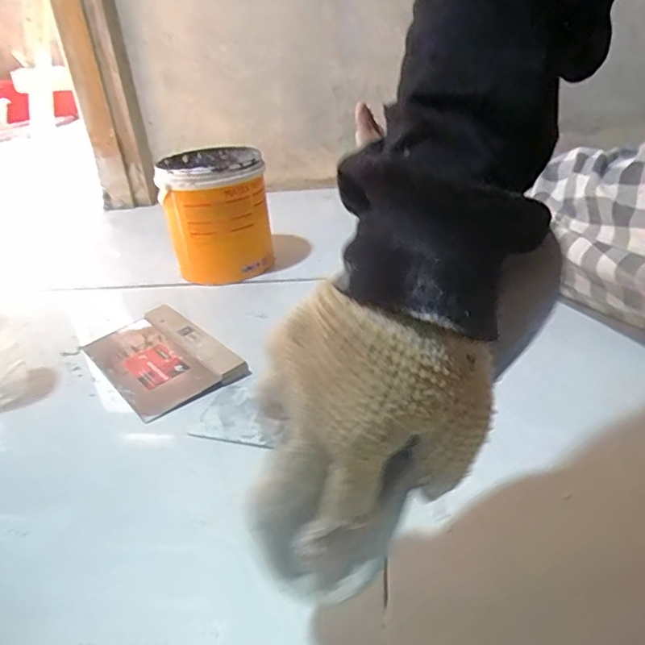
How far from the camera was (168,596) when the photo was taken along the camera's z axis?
34.4cm

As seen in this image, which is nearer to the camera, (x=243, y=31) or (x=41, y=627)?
(x=41, y=627)

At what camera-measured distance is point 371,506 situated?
0.259 m

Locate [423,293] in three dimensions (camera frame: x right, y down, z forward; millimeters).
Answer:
(41, -12, 216)

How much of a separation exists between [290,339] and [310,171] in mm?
945

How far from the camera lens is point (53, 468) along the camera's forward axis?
18.06 inches

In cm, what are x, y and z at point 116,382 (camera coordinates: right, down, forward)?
(-22.0, 6.4, 57.3)

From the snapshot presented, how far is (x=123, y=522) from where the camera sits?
39.9cm

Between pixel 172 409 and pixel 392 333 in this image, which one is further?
pixel 172 409

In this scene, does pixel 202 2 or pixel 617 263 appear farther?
pixel 202 2

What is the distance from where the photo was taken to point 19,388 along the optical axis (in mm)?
583

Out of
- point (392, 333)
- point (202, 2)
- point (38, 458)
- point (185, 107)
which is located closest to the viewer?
point (392, 333)

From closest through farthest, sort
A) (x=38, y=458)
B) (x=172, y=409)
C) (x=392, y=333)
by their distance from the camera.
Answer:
(x=392, y=333), (x=38, y=458), (x=172, y=409)

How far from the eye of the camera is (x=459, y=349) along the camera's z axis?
220mm

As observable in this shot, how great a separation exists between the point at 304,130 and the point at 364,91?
5.78 inches

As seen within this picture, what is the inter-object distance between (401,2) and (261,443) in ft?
3.031

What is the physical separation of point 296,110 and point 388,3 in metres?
0.256

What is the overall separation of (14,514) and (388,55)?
39.08 inches

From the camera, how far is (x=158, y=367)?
0.590m

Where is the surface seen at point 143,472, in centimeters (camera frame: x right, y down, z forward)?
(-14.9, 12.5, 44.5)

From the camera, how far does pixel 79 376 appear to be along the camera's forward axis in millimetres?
597

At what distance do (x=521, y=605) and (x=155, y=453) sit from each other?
0.310 metres

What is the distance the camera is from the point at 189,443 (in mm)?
477
